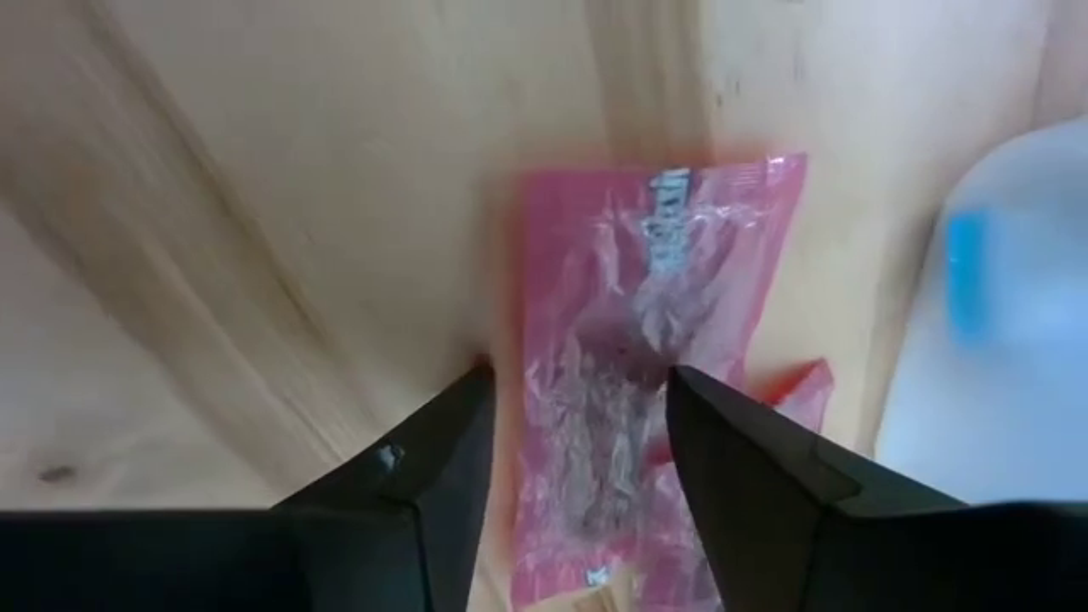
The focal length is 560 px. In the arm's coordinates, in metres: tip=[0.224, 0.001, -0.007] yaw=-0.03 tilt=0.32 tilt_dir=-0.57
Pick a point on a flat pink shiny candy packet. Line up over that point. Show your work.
Flat pink shiny candy packet: pixel (655, 323)
Where the gripper would land: (593, 392)
Gap right in the picture ≈ 0.014 m
Gap up in the picture ≈ 0.012 m
Picture right, in the arm's axes = (cos(yaw), sin(yaw)) = (cos(-0.03), sin(-0.03)) = (1.000, -0.030)
Picture up, in the arm's axes = (-sin(yaw), cos(yaw)) = (0.030, 1.000)
Move = gap right × picture right + gap up × picture up = 0.014 × (1.000, -0.030) + 0.012 × (0.030, 1.000) = (0.014, 0.012) m
New position = tip + move = (0.224, 0.001) + (0.014, 0.012) = (0.238, 0.013) m
Length of the move = √(0.014² + 0.012²) = 0.018 m
Lined up before the move (within 0.02 m)? 0.018 < 0.02, so yes
